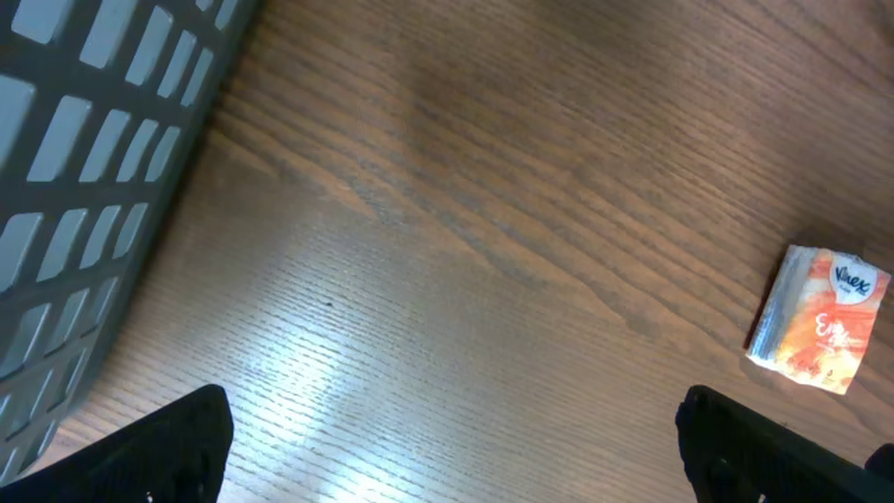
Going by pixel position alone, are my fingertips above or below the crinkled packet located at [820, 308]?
In the camera image, the fingertips are below the crinkled packet located at [820, 308].
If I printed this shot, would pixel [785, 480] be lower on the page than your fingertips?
Yes.
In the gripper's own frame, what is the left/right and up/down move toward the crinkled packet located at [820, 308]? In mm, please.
Move 207 mm to the right and 66 mm down.
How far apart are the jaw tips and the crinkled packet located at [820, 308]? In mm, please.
259 mm in a straight line.
